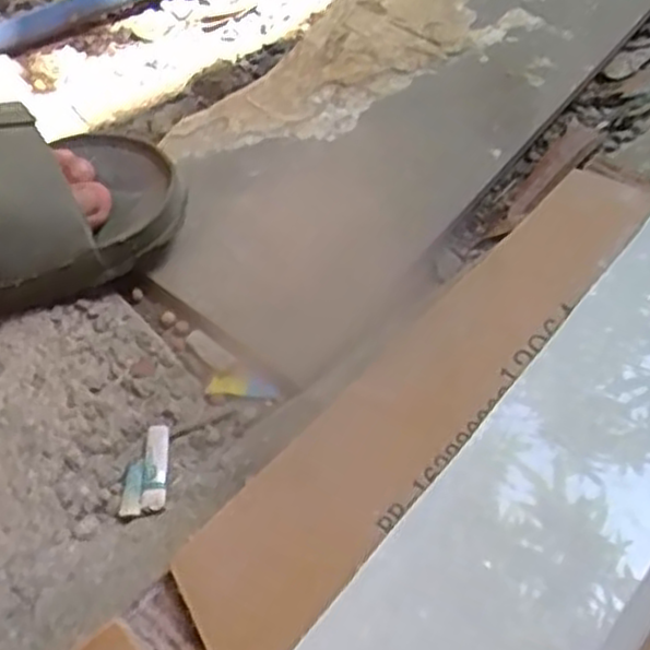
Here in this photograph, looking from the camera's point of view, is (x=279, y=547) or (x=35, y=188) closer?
(x=279, y=547)

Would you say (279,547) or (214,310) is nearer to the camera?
(279,547)

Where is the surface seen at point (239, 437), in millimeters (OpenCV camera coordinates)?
(-40, 53, 393)

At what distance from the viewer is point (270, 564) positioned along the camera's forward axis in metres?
0.332

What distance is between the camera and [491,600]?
30.6 centimetres

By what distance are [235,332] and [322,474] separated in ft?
0.346

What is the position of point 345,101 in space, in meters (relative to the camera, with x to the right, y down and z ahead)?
(0.013, -0.139, 0.508)

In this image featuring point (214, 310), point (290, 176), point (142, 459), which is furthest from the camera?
point (290, 176)

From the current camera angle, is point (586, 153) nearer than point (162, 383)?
No

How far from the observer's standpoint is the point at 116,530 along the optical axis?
0.369m

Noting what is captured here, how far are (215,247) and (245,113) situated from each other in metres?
0.102

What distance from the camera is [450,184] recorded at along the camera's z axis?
0.476 meters

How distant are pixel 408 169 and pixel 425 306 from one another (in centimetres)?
9.9

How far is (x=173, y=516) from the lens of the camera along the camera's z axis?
0.365m

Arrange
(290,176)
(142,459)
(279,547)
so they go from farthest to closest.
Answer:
(290,176) → (142,459) → (279,547)

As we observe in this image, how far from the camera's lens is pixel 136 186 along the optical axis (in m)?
0.457

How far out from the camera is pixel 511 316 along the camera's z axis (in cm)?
38.9

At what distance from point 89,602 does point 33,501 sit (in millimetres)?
58

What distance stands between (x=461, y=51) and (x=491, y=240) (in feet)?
0.481

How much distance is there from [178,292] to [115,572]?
0.495 ft

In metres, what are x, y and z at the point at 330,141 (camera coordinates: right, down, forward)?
(0.003, -0.111, 0.496)

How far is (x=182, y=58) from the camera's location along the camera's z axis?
1.937 ft

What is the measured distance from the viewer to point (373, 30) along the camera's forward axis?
0.544 metres
